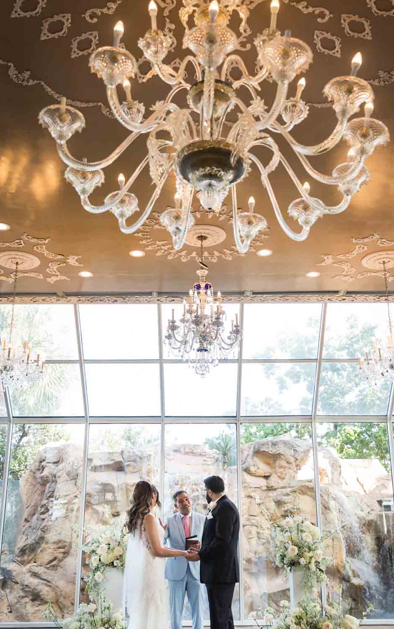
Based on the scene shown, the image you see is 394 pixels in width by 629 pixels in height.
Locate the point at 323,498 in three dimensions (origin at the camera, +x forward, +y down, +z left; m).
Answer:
(8.59, 2.90, -2.01)

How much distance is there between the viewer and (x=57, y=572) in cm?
808

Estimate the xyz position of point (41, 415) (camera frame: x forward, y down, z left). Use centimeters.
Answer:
(886, 165, 254)

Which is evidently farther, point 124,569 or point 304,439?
point 304,439

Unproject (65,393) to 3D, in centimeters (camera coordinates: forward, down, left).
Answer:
(884, 129, 213)

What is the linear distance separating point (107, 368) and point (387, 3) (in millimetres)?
6814

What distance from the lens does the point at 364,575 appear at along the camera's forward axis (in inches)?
324

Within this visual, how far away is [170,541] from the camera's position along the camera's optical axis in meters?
6.05

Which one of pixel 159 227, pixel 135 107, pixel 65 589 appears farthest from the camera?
pixel 65 589

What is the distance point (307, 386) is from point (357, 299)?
1849 millimetres

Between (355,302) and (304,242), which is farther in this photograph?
(355,302)

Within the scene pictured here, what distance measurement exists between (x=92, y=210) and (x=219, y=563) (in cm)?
356

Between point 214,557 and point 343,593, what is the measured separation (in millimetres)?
4243

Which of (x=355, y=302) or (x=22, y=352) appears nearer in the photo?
(x=22, y=352)

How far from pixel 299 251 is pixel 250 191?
4.88 feet

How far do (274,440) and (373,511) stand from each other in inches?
73.9

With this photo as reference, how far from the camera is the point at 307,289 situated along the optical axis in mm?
7396

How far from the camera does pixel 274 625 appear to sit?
561 cm

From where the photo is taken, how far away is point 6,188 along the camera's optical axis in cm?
465

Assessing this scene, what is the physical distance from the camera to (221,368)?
29.1ft

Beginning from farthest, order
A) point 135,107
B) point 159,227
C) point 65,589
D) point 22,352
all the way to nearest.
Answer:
point 65,589 > point 22,352 > point 159,227 > point 135,107

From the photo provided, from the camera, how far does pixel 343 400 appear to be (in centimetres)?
896

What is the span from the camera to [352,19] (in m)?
3.06
